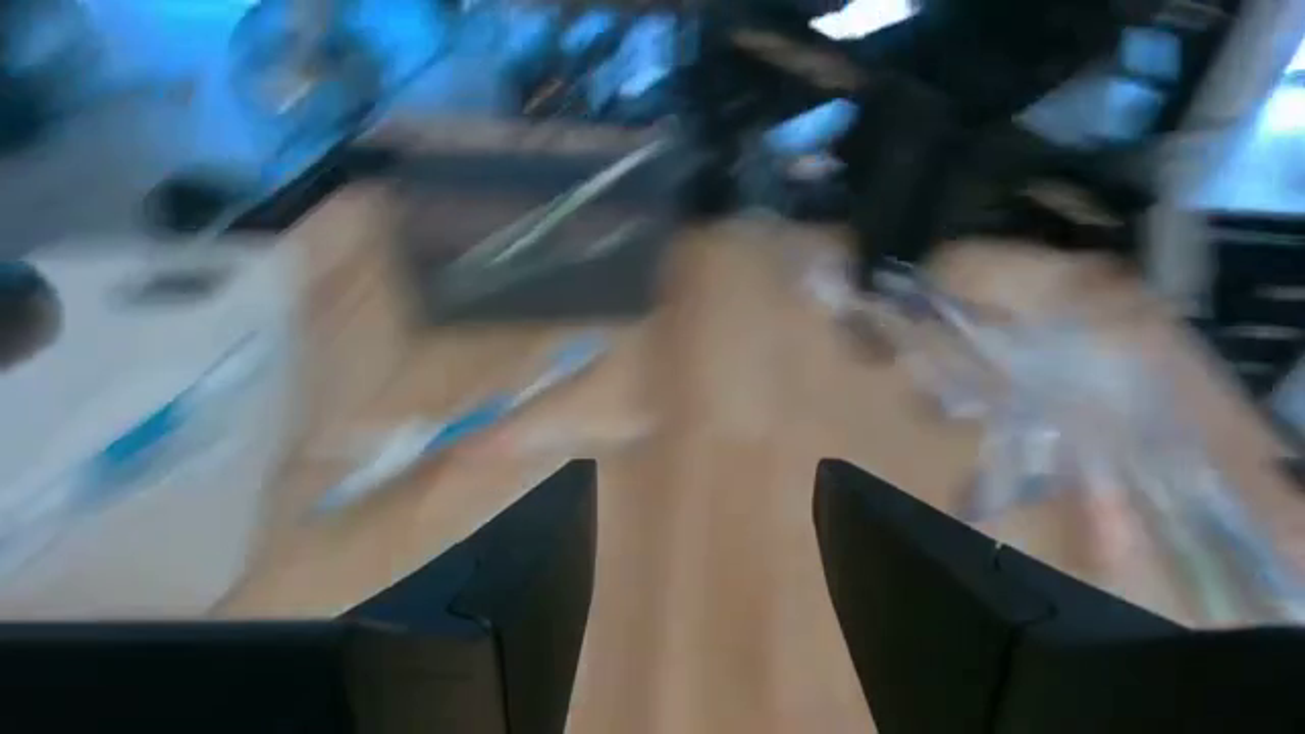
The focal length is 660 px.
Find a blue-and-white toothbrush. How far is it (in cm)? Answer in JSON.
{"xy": [423, 437], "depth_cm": 35.6}
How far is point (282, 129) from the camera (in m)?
2.854
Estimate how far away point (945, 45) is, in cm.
24.6
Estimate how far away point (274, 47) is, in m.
2.768
